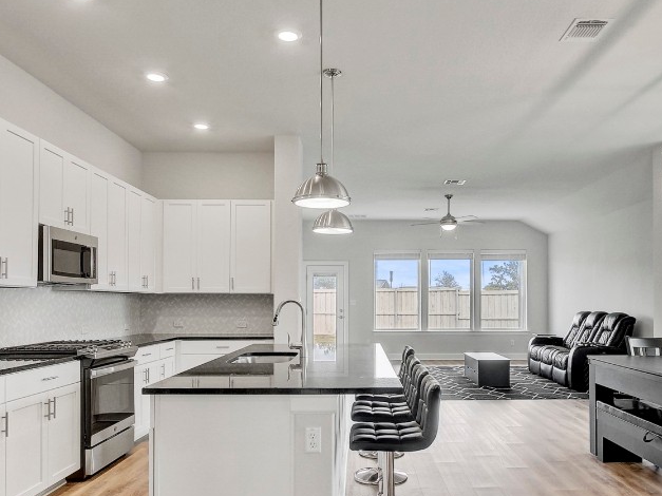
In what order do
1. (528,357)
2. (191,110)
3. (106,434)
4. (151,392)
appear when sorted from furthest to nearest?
(528,357)
(191,110)
(106,434)
(151,392)

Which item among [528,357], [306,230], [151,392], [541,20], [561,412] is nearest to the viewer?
[151,392]

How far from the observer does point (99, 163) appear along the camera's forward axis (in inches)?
229

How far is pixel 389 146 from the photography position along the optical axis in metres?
6.45

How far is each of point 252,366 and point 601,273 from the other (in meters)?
7.40

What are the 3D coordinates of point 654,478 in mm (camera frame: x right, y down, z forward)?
(2306, 1645, 3929)

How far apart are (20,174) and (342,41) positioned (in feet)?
7.36

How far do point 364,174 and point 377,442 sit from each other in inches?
215

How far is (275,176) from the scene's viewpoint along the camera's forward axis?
611 centimetres

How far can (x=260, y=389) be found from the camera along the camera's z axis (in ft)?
8.29

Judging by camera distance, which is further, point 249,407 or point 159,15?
point 159,15

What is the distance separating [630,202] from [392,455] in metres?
6.49

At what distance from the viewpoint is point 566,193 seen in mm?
9006

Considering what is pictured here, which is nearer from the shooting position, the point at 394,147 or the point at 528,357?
the point at 394,147

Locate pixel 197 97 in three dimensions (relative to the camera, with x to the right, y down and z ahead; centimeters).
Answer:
(-107, -122, 500)

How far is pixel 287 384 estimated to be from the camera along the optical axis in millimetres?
2599

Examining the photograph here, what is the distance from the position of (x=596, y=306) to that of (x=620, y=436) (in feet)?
18.4

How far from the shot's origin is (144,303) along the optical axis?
6560 millimetres

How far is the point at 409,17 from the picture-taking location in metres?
3.53

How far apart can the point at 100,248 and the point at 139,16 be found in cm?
213

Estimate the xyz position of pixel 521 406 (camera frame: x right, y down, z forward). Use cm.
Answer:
(225, 188, 668)

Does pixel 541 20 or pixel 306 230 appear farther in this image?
pixel 306 230

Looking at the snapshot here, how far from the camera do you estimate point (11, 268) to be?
3.80 m
